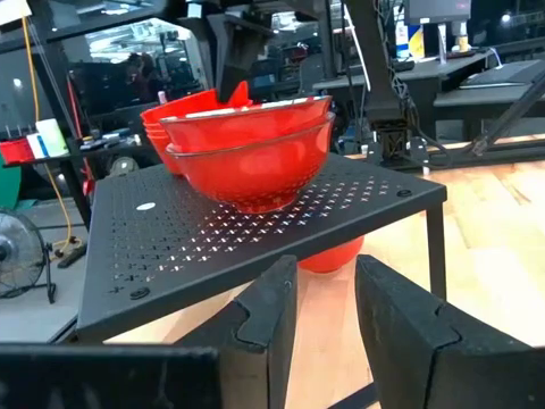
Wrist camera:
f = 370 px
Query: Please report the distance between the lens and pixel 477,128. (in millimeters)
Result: about 1066 millimeters
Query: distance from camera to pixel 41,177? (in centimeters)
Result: about 225.5 centimeters
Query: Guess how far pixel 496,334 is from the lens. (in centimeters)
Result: about 5.9 centimeters
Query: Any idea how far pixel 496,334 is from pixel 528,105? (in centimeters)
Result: about 70.2 centimeters
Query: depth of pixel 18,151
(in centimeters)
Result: about 179.8 centimeters
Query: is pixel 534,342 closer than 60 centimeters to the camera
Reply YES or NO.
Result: YES
